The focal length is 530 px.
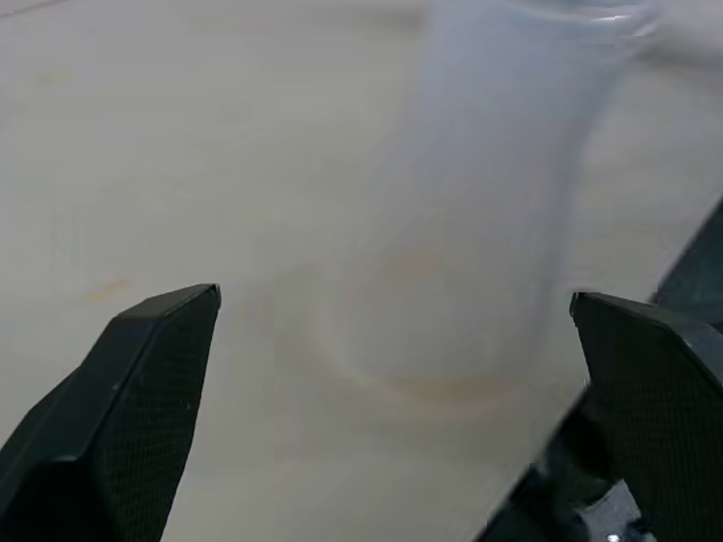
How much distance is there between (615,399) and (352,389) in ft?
0.344

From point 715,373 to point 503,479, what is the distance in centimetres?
11.8

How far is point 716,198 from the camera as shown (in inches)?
10.80

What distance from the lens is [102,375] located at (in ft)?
0.210

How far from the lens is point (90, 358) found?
0.067 meters

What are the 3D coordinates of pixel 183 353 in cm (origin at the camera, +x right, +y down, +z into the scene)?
(-2.8, 1.3, 8.1)

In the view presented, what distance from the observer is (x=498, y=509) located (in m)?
0.164

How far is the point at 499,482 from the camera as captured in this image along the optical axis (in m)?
0.168

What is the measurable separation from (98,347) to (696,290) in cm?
24.9

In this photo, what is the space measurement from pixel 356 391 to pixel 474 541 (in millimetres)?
58

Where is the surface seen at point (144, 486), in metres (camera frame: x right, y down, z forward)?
(-0.028, 0.028, 0.067)

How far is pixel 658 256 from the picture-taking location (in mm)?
243

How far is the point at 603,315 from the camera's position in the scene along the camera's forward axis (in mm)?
92

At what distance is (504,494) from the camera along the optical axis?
16.7 cm

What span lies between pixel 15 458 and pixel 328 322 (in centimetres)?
14.1

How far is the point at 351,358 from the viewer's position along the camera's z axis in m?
0.187

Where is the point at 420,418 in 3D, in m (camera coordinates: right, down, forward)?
(0.020, 0.050, 0.176)

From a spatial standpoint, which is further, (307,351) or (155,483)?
(307,351)

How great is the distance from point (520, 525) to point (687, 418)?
117 mm
